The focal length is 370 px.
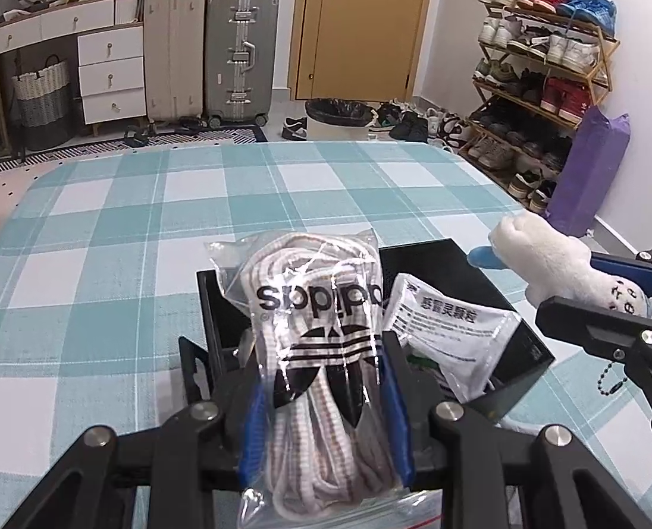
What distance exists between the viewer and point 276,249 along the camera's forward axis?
12.1 cm

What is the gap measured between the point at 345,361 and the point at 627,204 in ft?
5.285

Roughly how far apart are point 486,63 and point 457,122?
0.424 metres

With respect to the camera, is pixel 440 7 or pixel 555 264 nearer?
pixel 555 264

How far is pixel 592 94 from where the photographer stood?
1016 millimetres

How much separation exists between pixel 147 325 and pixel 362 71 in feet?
7.952

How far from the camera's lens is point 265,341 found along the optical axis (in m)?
0.102

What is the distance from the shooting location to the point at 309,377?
0.331ft

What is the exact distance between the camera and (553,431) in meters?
0.068

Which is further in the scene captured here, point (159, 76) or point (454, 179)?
point (159, 76)

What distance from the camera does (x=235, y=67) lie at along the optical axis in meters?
1.534

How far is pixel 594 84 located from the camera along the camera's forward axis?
103.8cm

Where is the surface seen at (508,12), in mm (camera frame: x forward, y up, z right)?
(1243, 1162, 855)

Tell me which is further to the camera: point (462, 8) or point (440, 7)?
point (440, 7)

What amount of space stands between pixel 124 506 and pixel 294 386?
5.7 centimetres

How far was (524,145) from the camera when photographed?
1364mm

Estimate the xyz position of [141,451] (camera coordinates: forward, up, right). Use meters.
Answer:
(0.068, -0.043, -0.042)

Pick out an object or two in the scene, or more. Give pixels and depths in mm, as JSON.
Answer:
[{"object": "bin", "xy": [337, 120], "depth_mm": 1153}, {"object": "white sachet", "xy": [450, 322], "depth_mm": 206}, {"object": "black tray", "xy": [527, 352], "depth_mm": 189}, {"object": "shoe rack", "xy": [539, 90], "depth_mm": 1258}]
